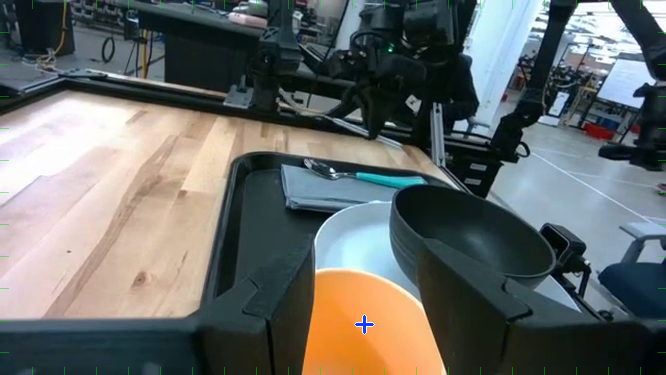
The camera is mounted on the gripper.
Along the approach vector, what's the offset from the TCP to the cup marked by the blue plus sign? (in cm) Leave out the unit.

7.8

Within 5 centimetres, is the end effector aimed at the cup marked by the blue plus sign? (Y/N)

N

